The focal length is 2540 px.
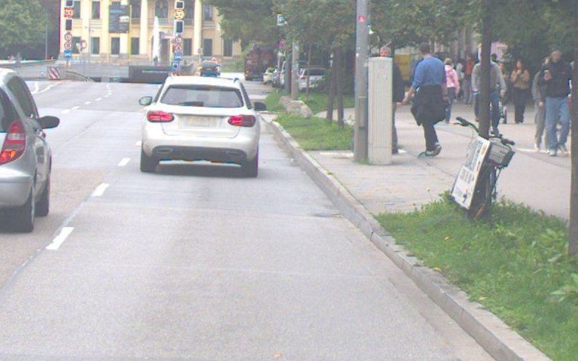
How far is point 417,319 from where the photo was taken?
54.1 feet

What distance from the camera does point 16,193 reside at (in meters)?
23.2

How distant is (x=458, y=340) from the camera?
1547 centimetres

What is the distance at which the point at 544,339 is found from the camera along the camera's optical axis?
574 inches

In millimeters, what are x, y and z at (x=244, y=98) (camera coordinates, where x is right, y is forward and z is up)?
(-649, 37049, 1191)

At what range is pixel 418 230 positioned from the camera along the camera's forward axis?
2469cm

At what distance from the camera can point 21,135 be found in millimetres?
23176

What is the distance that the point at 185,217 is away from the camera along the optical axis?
26299 millimetres

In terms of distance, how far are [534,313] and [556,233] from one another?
6588mm

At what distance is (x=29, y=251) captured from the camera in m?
21.0

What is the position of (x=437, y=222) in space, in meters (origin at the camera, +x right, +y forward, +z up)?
(1.46, 25.06, -0.41)

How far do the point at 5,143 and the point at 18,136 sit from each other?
132 mm

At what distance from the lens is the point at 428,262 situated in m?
21.6

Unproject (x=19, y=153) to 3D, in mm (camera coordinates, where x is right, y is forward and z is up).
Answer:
(-2464, 23237, 248)
